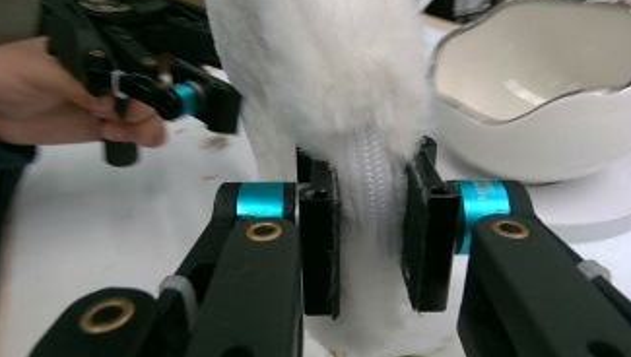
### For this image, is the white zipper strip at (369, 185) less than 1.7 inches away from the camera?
no

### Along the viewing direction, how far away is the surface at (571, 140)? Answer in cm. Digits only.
21.7

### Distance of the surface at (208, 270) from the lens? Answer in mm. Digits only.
76

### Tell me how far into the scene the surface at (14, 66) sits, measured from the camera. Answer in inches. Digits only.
9.9

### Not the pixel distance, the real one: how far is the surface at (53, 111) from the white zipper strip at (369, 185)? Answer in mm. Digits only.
259

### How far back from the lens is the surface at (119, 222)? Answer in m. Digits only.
0.313

